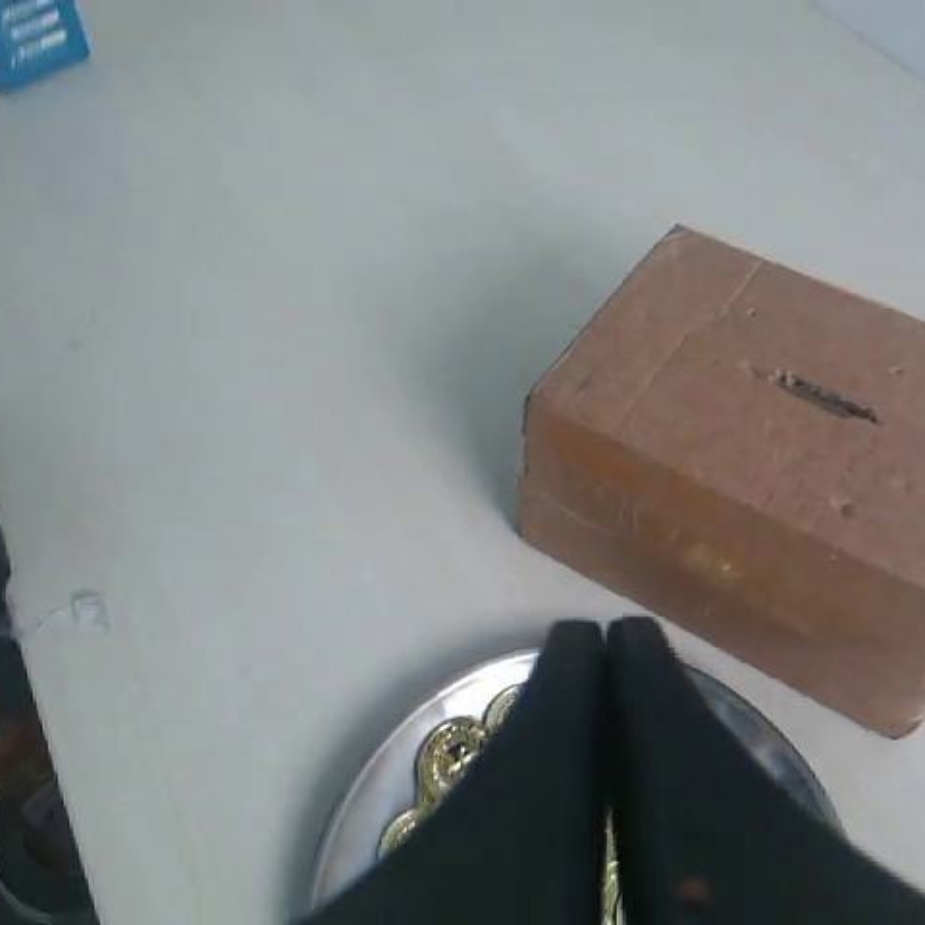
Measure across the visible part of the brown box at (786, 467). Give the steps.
Actual size ≈ 16.7 cm
Edge pixels: (717, 645), (854, 295)
Size in pixels = √((854 − 717)² + (645 − 295)²) = 376 px
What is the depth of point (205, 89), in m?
0.689
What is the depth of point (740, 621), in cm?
40.5
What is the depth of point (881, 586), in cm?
34.3
